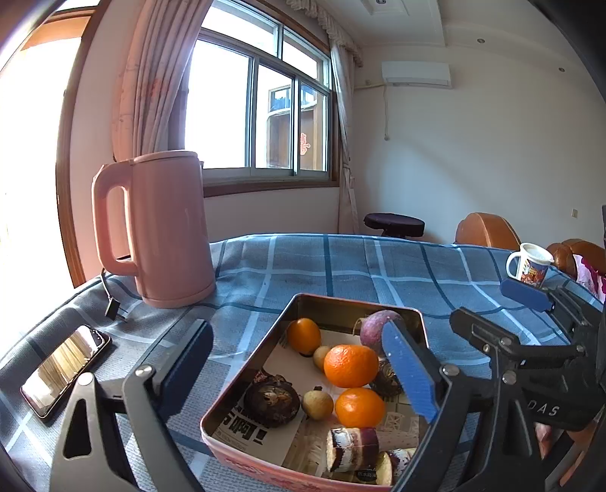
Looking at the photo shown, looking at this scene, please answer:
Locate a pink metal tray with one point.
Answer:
(242, 460)

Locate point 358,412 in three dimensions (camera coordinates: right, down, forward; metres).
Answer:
(0.045, 0.112, 0.138)

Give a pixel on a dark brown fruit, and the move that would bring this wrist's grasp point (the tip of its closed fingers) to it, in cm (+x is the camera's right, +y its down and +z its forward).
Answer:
(272, 397), offset (-1.7, 6.5, 1.4)

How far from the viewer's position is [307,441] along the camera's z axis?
13.4 centimetres

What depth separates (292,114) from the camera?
1.634 m

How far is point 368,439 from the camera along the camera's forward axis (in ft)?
0.351

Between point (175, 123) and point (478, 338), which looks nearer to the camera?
point (478, 338)

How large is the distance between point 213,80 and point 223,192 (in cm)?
71.6

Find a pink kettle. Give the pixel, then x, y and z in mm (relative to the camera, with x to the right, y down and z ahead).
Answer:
[154, 231], at (-196, -38, 277)

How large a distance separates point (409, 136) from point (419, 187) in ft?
1.900

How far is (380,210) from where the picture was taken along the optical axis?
2.476 metres

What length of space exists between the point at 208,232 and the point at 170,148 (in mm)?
497

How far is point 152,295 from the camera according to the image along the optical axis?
0.297 m

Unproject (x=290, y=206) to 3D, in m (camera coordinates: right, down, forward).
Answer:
(-0.045, -0.405, 1.738)

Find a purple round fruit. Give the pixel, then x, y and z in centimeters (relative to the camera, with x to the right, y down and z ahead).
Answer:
(375, 325), at (7.8, 6.5, 21.2)

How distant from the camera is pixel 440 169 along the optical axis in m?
1.949

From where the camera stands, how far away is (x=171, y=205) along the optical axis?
282 mm

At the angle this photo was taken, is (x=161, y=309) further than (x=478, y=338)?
Yes

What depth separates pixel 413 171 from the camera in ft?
6.991

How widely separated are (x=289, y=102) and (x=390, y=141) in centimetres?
122.4

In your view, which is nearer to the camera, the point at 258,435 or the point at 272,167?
the point at 258,435

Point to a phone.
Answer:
(64, 372)
